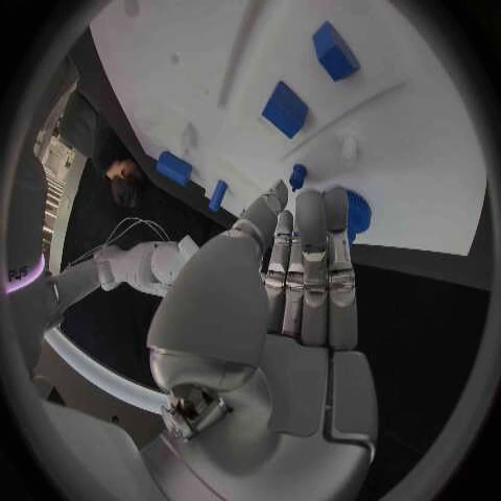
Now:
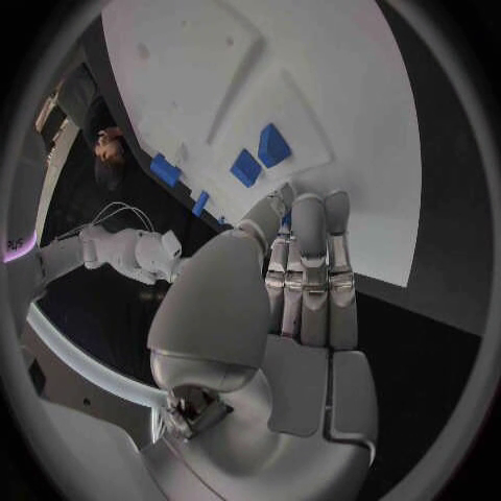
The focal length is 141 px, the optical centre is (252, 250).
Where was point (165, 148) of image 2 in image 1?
[170, 139]
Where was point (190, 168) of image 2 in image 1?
[201, 155]
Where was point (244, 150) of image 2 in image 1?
[279, 90]
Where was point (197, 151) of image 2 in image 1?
[209, 126]
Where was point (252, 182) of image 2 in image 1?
[297, 128]
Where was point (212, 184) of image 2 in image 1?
[230, 167]
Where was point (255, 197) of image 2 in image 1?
[288, 170]
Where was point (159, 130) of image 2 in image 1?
[159, 115]
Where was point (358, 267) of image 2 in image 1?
[414, 241]
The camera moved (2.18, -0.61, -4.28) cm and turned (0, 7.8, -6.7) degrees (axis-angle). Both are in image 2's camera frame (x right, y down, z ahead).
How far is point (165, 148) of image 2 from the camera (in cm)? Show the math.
Match in image 1: (170, 139)
Lens distortion: too large to triangulate
Estimated depth ≈ 16.2 cm
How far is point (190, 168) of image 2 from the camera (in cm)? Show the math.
Match in image 1: (201, 155)
Lens distortion: too large to triangulate
Estimated depth ≈ 21.1 cm
